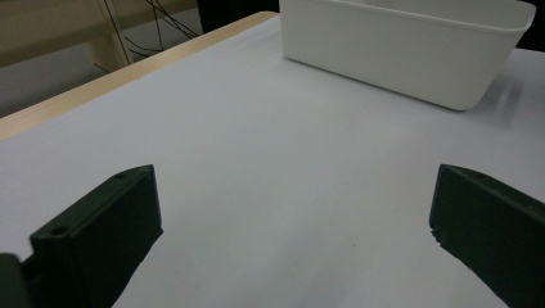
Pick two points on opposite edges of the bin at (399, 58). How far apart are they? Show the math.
Actual size ≈ 26.2 cm
Edges: (284, 55), (509, 55)
Size in the image = 509 − 284 = 225 px
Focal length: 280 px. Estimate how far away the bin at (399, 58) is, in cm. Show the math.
Distance from the camera = focal length × actual size ÷ size in the image = 280 × 26.2 ÷ 225 = 32.6 cm
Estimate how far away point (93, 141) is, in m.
0.29
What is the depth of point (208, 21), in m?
1.45
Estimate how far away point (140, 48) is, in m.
1.96
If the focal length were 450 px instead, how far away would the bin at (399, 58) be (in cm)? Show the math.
Distance from the camera = focal length × actual size ÷ size in the image = 450 × 26.2 ÷ 225 = 52.4 cm
